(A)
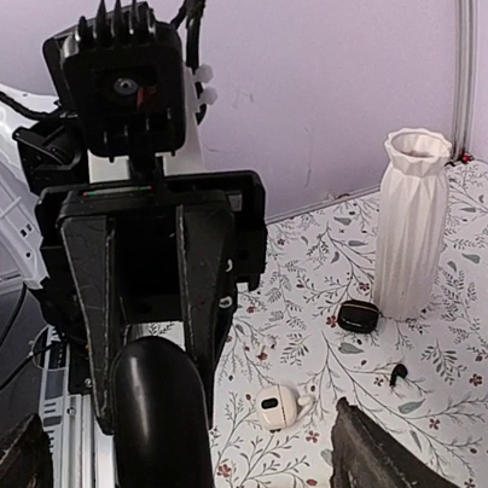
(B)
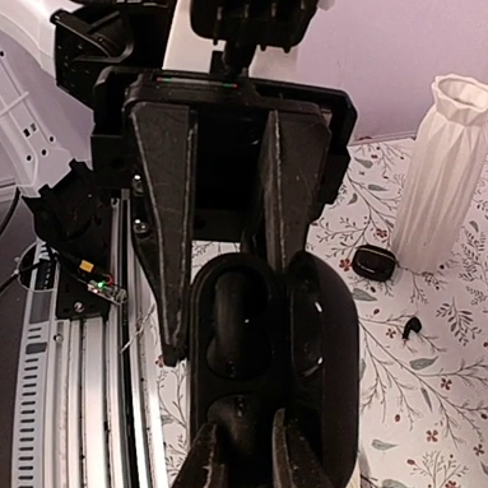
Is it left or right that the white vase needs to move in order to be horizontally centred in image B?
Left.

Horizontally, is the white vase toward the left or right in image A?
Right.

